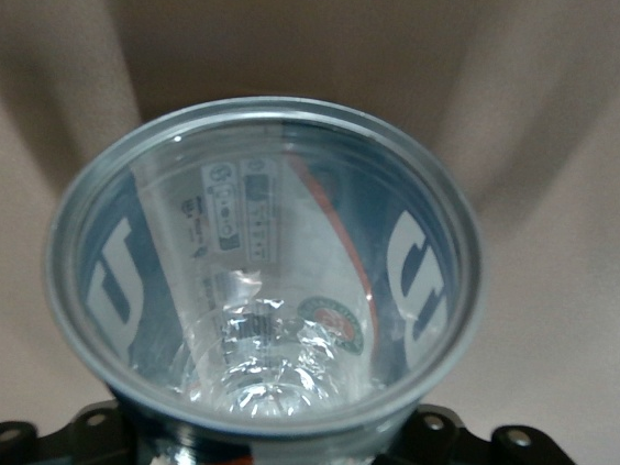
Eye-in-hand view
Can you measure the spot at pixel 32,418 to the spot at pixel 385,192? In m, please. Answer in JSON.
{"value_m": 0.274}

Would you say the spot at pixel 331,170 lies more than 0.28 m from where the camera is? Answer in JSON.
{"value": false}

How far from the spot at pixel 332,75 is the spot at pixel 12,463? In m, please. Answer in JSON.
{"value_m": 0.115}

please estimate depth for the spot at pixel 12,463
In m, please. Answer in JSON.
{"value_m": 0.097}

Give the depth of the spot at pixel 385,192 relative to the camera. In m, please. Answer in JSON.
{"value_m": 0.114}

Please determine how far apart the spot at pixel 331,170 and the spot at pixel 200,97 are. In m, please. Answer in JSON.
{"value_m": 0.038}

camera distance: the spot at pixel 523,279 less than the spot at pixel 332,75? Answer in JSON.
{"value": false}

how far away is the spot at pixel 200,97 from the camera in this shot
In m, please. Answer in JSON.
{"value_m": 0.099}

